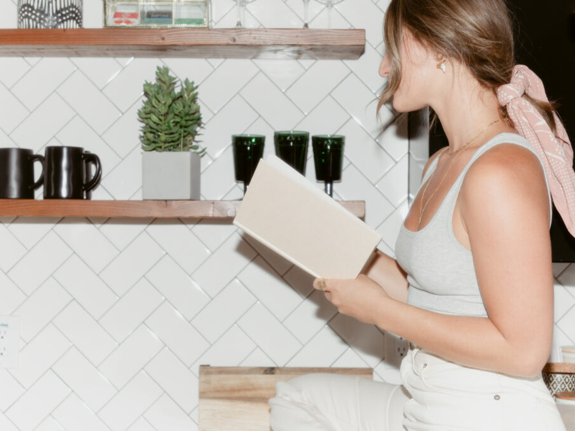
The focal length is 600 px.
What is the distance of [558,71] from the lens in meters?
1.25

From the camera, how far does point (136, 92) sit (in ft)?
5.18

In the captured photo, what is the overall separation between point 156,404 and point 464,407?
3.01 ft

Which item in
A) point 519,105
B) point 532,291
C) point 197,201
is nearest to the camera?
point 532,291

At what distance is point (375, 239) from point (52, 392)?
3.44 feet

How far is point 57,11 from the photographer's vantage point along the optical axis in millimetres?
1435

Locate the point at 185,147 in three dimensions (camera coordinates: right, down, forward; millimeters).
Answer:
(-245, -163, 1448)

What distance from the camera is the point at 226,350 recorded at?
156 cm

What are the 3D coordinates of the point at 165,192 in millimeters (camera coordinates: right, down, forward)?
(-282, -52, 1391)

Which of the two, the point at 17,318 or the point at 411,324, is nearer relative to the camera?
the point at 411,324

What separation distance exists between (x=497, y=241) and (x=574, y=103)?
610 mm

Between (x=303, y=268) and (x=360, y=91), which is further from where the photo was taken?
(x=360, y=91)

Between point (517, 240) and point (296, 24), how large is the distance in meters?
0.99

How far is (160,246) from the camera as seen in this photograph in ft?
5.16

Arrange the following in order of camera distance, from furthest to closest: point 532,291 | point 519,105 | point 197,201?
point 197,201 > point 519,105 > point 532,291

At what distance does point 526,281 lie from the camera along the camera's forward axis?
785 millimetres

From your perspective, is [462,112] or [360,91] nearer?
[462,112]

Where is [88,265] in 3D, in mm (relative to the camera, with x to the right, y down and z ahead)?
(-519, 131, 1573)

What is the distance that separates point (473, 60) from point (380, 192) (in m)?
0.66

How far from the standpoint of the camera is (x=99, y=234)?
1.58 meters

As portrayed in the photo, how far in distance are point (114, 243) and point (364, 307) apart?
83 cm

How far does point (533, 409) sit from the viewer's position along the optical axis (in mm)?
877

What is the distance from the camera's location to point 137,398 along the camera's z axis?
1559mm
